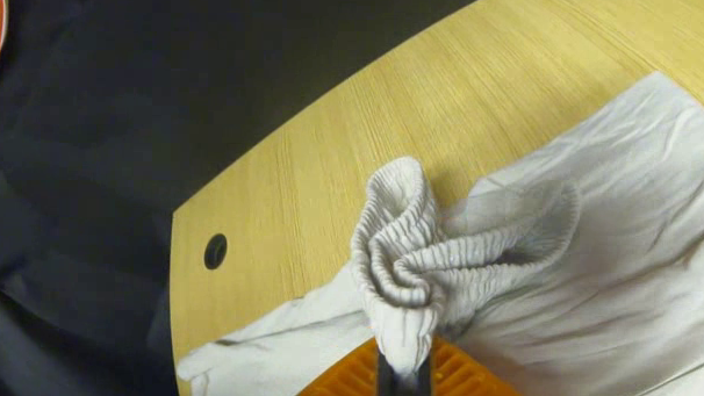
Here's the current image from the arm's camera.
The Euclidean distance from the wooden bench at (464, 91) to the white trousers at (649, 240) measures 21.7 cm.
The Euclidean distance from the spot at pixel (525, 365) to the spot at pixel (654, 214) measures 12.3 cm.
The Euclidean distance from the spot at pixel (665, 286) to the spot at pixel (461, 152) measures 18.7 cm.
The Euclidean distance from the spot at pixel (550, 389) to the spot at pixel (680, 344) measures 7.3 cm.
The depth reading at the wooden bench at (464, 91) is 31.1 cm.
